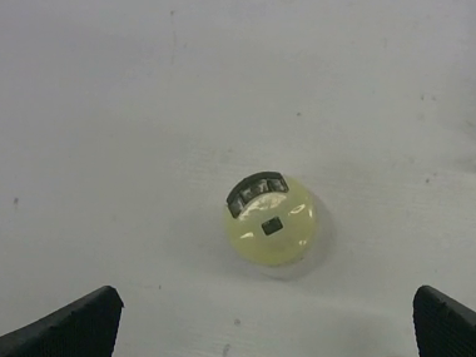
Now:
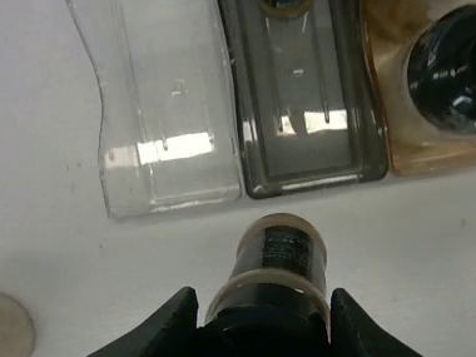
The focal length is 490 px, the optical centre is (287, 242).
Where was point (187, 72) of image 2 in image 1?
out of view
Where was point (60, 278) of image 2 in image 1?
[374, 200]
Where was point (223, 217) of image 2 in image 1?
out of view
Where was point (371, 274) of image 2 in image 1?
out of view
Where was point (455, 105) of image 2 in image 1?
out of view
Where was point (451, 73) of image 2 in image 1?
out of view
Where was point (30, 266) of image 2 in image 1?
[349, 178]
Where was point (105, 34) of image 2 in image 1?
out of view
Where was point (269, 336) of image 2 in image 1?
moved
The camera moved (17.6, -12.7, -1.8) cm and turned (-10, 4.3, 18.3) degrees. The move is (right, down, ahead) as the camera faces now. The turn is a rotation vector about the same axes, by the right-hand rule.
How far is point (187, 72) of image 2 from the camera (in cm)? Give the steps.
In image 1: out of view, so can't triangulate
Depth ≈ 32.8 cm
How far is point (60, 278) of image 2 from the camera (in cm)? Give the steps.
In image 1: (374, 200)
Lens distortion: small
With the camera's turn undone = (374, 200) rotated by (10, -4.3, -18.3) degrees = (308, 94)
Shift in x = 308 - 60 = 248 px
Pixels from centre = 308 - 287 = 21 px
Depth = (focal length * move right - pixels from centre * move ahead) / shift = (490 * 17.6 - 21 * (-1.8)) / 248 = (8624 - (-37.8)) / 248 = 8661.8 / 248 = 34.9 cm
